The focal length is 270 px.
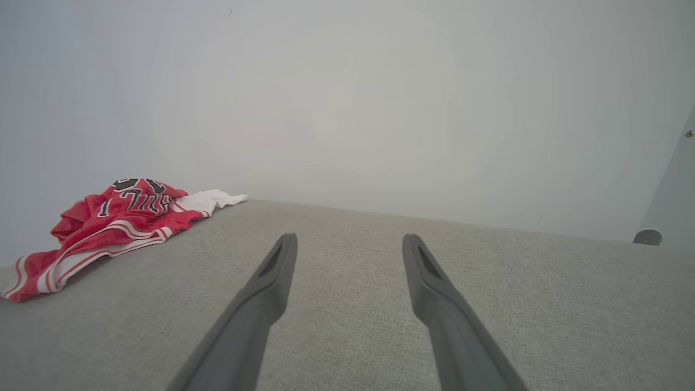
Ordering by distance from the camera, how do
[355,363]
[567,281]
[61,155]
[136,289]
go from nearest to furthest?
1. [355,363]
2. [567,281]
3. [136,289]
4. [61,155]

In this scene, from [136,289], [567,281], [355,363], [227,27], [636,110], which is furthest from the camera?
[227,27]

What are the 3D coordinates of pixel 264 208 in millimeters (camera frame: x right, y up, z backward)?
(-139, -25, -464)

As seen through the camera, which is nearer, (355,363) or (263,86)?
(355,363)

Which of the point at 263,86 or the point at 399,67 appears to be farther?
the point at 263,86

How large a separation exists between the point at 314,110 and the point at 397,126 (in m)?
0.175

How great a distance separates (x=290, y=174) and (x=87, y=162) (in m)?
0.725

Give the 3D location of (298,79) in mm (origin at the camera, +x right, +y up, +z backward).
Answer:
(-95, 231, -541)

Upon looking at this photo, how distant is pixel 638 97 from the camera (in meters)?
0.362

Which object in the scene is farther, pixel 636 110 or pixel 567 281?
pixel 636 110

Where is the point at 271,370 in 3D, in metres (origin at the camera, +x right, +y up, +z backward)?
(-0.054, -0.128, -0.194)

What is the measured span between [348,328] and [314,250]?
0.394 feet

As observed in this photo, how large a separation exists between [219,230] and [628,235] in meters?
0.671

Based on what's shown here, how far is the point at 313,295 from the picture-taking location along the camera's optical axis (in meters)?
0.254

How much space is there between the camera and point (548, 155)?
43.8 centimetres

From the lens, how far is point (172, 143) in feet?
2.436

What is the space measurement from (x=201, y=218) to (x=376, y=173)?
0.336m

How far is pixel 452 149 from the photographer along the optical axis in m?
0.491

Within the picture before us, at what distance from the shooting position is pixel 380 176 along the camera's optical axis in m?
0.565

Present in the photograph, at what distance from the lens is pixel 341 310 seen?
9.21 inches

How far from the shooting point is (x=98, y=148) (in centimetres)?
84.0

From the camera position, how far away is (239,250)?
0.338 m

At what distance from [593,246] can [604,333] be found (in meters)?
0.141
